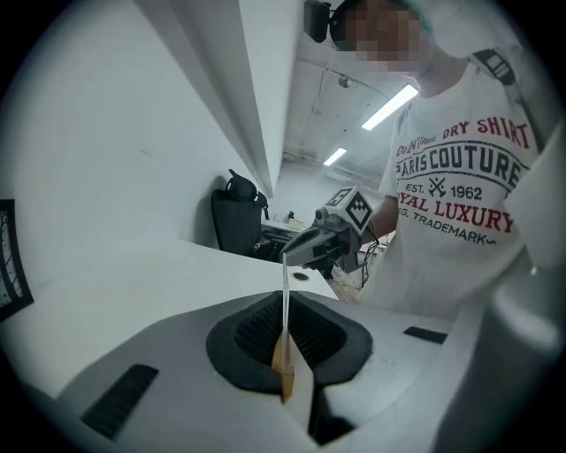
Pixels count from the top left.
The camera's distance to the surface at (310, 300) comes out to 9 cm.
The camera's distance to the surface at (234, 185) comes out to 75 cm.
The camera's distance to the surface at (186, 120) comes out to 34 cm.
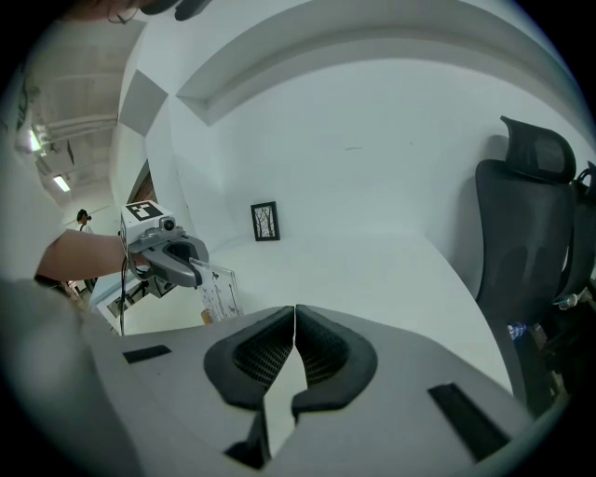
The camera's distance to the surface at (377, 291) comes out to 24 cm.
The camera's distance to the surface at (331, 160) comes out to 40 cm.
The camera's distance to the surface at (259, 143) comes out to 46 cm.
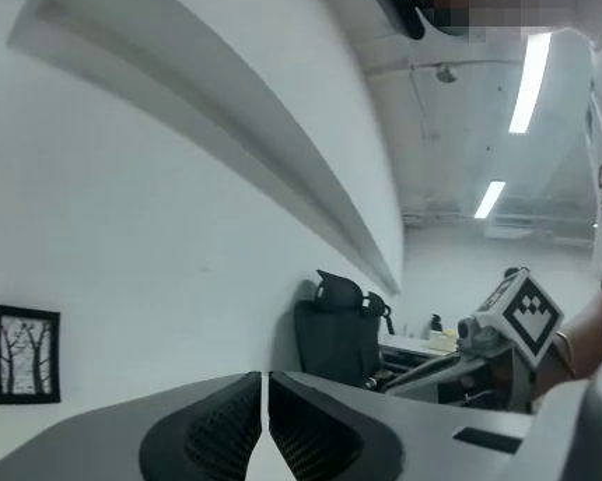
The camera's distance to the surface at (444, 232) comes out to 419 cm.
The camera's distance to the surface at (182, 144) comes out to 43 cm.
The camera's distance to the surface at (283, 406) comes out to 8 cm.
